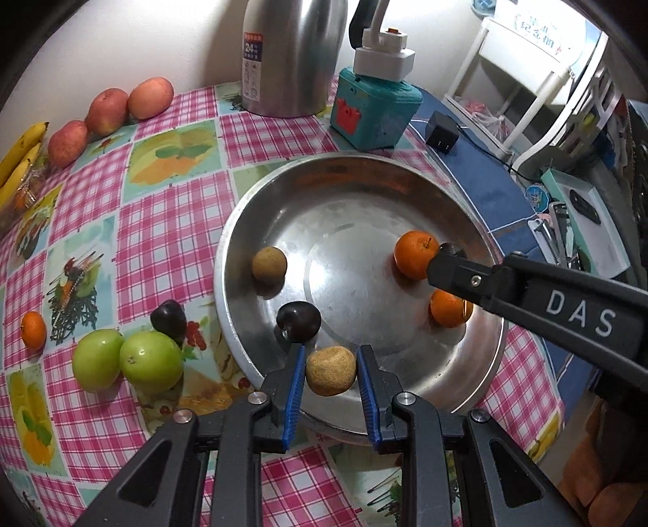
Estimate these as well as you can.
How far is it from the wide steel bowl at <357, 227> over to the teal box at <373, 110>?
Roughly 127 mm.
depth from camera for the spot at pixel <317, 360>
Roughly 116 mm.
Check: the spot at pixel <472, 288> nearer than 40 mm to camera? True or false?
False.
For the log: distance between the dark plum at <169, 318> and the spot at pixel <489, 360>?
Roughly 229 mm.
